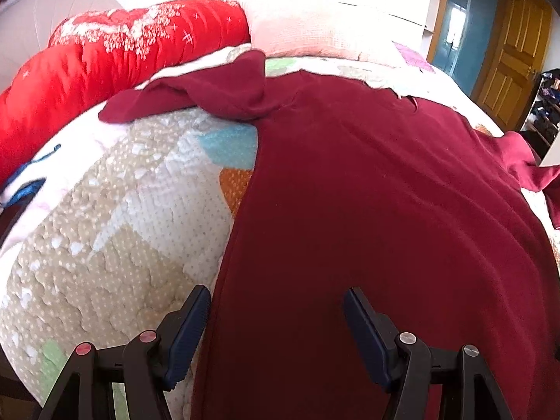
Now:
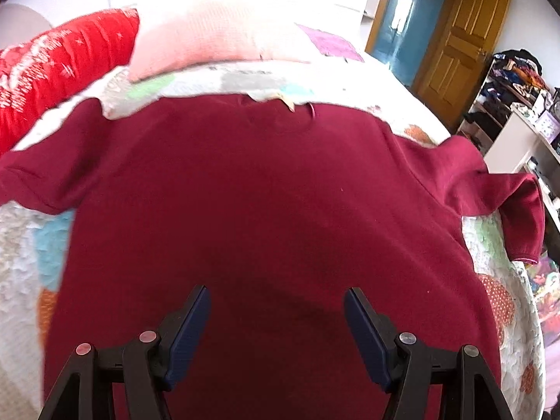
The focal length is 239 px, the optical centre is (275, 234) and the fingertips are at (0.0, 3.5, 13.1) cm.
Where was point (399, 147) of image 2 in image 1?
[476, 135]
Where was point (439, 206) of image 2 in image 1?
[505, 173]
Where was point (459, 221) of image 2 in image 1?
[519, 187]
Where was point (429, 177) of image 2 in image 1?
[496, 153]
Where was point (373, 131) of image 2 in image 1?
[458, 122]
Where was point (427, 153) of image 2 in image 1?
[494, 139]
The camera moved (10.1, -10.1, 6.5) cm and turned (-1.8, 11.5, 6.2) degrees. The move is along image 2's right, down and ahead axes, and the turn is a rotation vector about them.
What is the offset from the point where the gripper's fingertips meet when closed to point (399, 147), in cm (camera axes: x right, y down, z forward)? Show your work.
In image 1: (476, 135)
Lens distortion: too large to triangulate
Depth by eye ≈ 26.0 cm
Right of the camera ≈ 15.7 cm
Down from the camera ≈ -11.0 cm
From the fingertips = (right, down, depth) − fingertips = (15.7, -11.0, 26.0) − (0.0, 3.5, 13.1) = (15.7, -14.5, 12.9) cm
Would closing now pinch that exact spot? no
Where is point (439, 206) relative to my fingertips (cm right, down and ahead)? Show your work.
In image 1: (505, 173)
Lens distortion: too large to triangulate
Depth by eye ≈ 21.2 cm
Right of the camera ≈ 17.6 cm
Down from the camera ≈ -3.0 cm
From the fingertips = (right, down, depth) − fingertips = (17.6, -3.0, 21.2) − (0.0, 3.5, 13.1) = (17.6, -6.5, 8.1) cm
Would closing now pinch that exact spot? no
